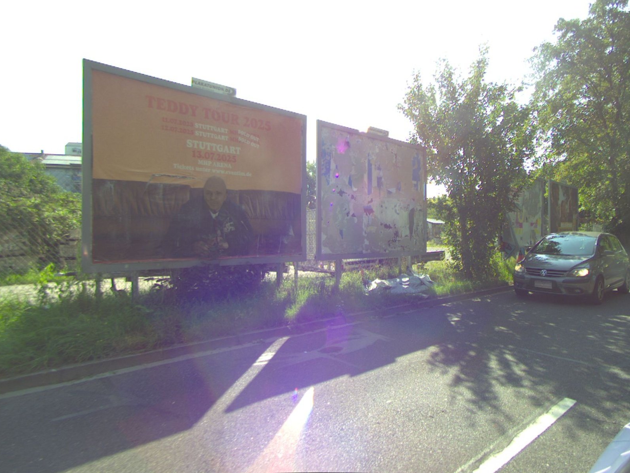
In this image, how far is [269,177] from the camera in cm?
713

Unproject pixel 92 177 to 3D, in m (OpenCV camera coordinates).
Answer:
(-2.99, -0.76, 5.32)

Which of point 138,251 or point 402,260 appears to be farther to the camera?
point 402,260

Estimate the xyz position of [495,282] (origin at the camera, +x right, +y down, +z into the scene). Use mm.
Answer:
(4919, 1187, 10513)

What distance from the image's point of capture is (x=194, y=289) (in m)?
6.29

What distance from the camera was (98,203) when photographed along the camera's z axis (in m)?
5.39

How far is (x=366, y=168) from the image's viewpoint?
875 cm

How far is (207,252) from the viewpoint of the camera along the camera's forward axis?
610 centimetres

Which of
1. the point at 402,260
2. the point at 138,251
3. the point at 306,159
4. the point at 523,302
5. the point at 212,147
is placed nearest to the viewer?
the point at 138,251

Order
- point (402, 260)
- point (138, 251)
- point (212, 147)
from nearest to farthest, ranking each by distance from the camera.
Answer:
point (138, 251)
point (212, 147)
point (402, 260)

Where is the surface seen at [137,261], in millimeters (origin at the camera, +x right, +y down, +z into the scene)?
(-2578, 345, 5757)

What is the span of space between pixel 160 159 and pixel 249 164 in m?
1.52

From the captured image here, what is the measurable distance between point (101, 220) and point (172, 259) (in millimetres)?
1119

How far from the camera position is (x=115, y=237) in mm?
5540

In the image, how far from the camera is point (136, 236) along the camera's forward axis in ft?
18.7

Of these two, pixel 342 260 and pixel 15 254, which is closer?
pixel 342 260

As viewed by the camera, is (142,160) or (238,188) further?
(238,188)

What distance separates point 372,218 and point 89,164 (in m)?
5.65

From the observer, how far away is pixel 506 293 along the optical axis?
30.8ft

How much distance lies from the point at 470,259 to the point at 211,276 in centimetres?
756

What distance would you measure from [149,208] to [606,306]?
8.90 meters

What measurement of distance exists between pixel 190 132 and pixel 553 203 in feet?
48.8

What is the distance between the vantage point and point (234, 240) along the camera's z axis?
666 centimetres
